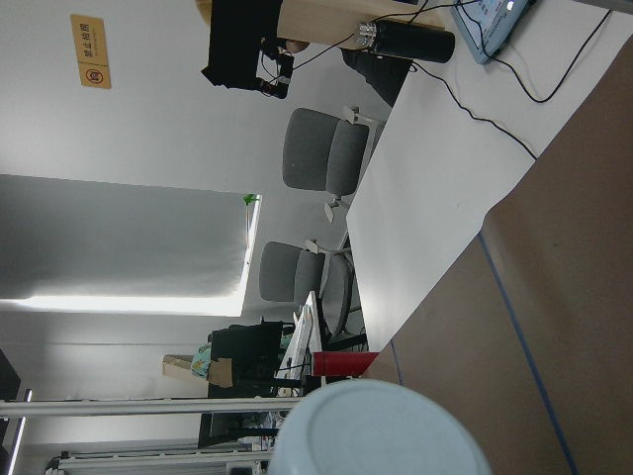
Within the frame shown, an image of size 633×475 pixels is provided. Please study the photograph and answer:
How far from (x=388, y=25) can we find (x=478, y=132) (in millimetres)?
317

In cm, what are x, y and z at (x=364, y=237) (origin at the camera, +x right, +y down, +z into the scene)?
(15.8, 0.7, 154.7)

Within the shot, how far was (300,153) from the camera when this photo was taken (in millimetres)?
2454

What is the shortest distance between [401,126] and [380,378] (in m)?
0.695

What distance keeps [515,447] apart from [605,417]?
169 millimetres

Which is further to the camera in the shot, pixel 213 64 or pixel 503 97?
pixel 213 64

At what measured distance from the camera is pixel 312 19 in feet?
3.444

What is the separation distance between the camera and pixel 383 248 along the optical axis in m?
1.387

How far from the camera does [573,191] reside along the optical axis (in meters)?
0.551

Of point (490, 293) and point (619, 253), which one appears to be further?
point (490, 293)

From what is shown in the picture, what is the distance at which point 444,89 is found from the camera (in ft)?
3.539

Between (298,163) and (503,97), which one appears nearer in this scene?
(503,97)

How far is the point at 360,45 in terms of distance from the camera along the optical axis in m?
1.054

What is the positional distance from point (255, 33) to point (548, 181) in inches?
29.82

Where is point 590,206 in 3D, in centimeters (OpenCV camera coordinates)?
(31.4, -3.4, 52.4)

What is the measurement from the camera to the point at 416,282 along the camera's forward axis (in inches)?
45.64

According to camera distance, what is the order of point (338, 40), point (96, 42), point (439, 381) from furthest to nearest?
point (96, 42)
point (338, 40)
point (439, 381)

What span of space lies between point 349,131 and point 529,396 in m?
1.886

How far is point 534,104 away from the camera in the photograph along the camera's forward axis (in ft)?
2.557

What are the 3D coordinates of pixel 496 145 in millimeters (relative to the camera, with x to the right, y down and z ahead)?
(342, -173, 877)

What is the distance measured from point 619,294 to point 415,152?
78.0 centimetres

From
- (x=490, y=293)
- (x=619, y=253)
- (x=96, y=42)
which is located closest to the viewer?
(x=619, y=253)

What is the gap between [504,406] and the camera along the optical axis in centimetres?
65.1
